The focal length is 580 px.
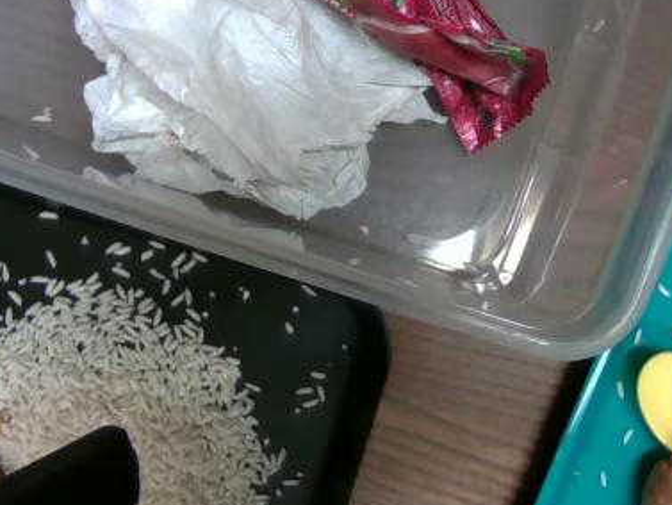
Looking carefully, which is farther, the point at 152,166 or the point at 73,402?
the point at 73,402

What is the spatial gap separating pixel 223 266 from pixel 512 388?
123mm

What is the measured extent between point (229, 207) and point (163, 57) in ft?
0.177

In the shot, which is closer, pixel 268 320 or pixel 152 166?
pixel 152 166

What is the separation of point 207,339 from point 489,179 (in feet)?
0.407

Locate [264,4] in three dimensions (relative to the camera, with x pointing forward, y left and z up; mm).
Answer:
(195, 23, 81)

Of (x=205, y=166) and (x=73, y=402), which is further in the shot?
(x=73, y=402)

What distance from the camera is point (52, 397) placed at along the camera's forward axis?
0.230 metres

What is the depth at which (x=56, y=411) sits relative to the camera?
0.230 meters

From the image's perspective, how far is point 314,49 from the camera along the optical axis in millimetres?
197

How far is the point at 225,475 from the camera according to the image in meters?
0.227

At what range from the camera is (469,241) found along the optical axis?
22.1 centimetres

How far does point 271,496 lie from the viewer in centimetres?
22.7

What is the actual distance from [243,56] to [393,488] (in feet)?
0.555

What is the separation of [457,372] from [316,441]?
0.201 ft

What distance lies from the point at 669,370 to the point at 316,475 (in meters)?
0.144

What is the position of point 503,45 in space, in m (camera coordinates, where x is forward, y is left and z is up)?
(0.182, -0.054, 0.067)

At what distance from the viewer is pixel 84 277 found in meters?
0.230

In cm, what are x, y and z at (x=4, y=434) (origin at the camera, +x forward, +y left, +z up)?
(23.1, 12.1, -6.7)

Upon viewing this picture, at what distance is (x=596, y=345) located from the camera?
0.395 feet

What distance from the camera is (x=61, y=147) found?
9.08 inches
